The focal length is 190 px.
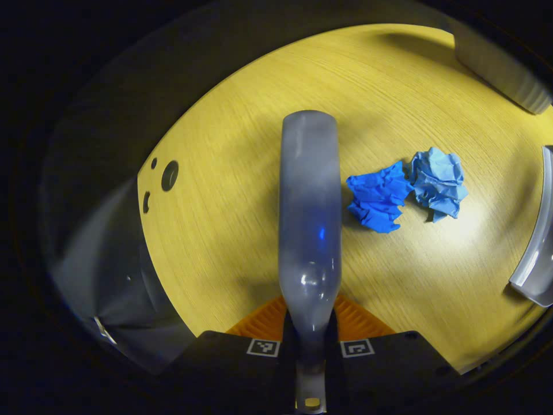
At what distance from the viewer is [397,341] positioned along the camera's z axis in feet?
0.158

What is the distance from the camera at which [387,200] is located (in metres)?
0.107

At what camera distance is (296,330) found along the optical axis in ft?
0.290

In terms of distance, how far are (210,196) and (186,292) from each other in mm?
159

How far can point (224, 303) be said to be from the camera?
0.184 m

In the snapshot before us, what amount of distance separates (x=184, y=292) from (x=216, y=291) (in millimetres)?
77

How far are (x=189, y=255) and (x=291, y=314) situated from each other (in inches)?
6.64

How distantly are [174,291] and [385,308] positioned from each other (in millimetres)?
282

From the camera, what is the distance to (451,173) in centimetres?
8.1

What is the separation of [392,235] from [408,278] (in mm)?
45

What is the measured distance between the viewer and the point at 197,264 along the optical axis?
204 millimetres

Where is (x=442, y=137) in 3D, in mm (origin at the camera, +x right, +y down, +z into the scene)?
(142, -75, 102)

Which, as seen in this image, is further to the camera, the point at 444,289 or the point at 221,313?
the point at 221,313

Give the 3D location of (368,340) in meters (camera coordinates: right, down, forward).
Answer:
(0.039, 0.071, 0.056)

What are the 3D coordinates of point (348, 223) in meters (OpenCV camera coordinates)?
(0.055, 0.014, 0.134)

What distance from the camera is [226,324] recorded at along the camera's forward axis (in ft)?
0.594

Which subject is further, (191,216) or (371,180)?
(191,216)

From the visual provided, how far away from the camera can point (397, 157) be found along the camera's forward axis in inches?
4.80

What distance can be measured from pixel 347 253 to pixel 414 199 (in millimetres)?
73

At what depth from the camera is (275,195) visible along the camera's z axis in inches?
6.52

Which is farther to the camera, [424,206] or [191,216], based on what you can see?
[191,216]

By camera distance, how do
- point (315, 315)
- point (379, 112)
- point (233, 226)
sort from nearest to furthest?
point (315, 315), point (379, 112), point (233, 226)

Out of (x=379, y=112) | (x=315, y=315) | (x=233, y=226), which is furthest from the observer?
(x=233, y=226)
